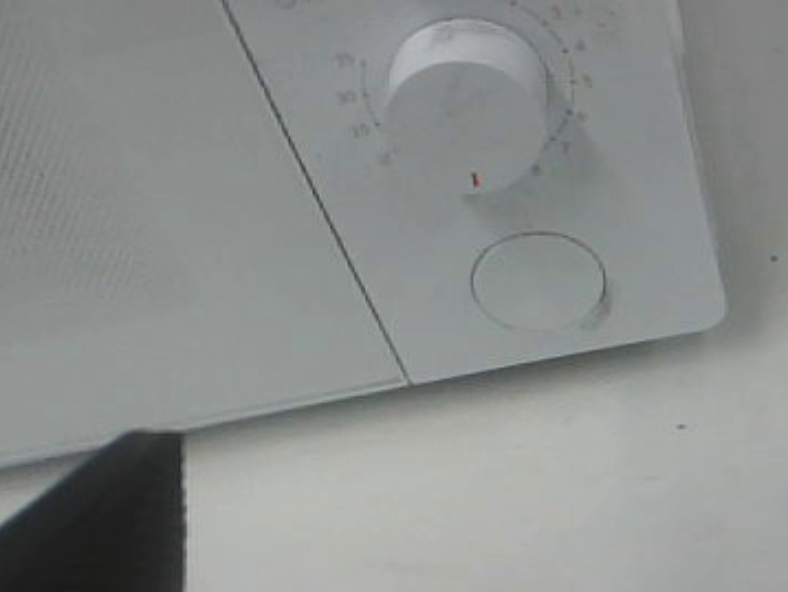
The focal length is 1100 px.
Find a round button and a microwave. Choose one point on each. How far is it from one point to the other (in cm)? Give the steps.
Round button: pixel (535, 280), depth ≈ 28.8 cm
Microwave: pixel (243, 82), depth ≈ 25.4 cm
Difference in the image plane ≈ 8.3 cm
Depth difference = 28.8 − 25.4 = 3.4 cm
Distance = √(difference in the image plane² + depth difference²) = √(8.3² + 3.4²) = 9.0 cm
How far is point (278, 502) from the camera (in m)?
0.319
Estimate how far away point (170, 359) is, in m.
0.311
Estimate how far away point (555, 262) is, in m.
0.285
